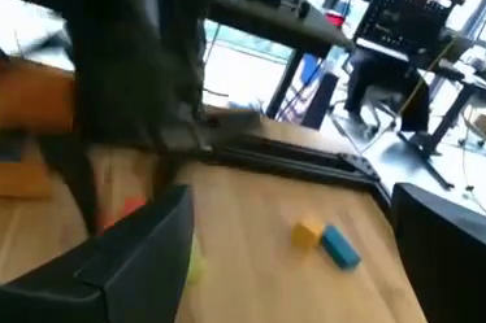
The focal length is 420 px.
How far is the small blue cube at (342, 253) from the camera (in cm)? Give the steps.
True span ≈ 5.5 cm
Opposite edges: (324, 231), (354, 267)
Span in the image = √((354 − 324)² + (267 − 231)²) = 47 px
Distance = focal length × true span ÷ span in the image = 420 × 5.5 ÷ 47 = 49.1 cm
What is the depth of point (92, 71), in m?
0.24
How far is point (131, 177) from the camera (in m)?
0.49
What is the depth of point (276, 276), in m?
0.46
